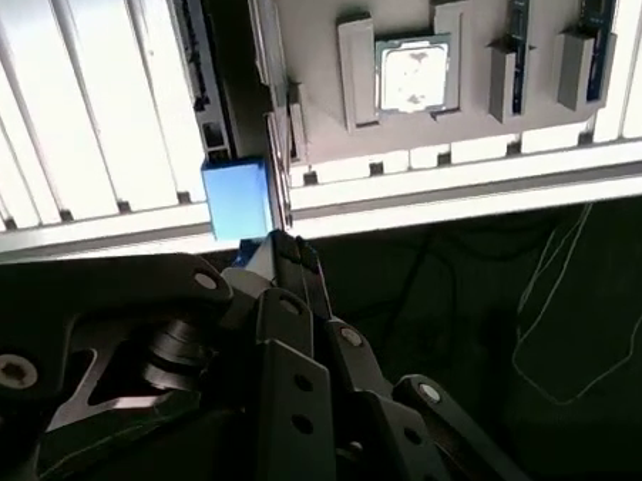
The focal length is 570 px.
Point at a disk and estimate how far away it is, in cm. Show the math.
Position in the image: (238, 199)
Edge pixels: (233, 162), (241, 239)
Apparent size = √((241 − 233)² + (239 − 162)²) = 77 px
Real size ≈ 2.6 cm
Depth = focal length × real size ÷ apparent size = 570 × 2.6 ÷ 77 = 19.2 cm
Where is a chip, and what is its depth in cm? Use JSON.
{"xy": [412, 77], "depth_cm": 29.0}
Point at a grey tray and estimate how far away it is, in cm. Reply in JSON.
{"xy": [305, 56], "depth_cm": 29.8}
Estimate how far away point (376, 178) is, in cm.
34.3
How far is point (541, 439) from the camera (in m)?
1.61
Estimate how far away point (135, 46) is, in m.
0.31
